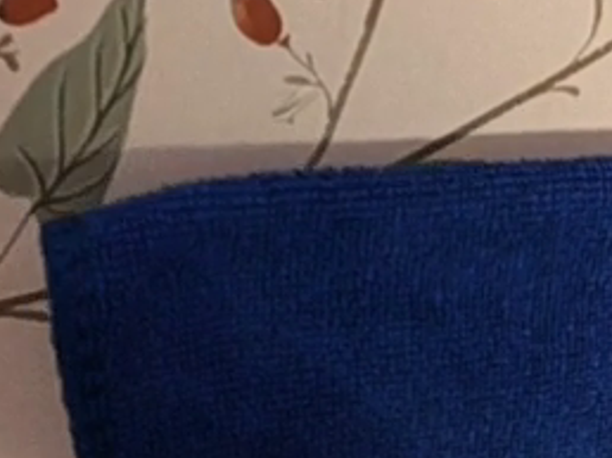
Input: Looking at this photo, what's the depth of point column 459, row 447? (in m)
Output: About 0.113 m
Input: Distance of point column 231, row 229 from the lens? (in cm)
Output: About 10.7 cm
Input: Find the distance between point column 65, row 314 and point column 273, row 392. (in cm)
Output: About 3.1 cm
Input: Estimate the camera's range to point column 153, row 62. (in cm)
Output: About 10.3 cm
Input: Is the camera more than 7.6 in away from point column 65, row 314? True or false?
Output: False
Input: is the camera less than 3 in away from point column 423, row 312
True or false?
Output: False
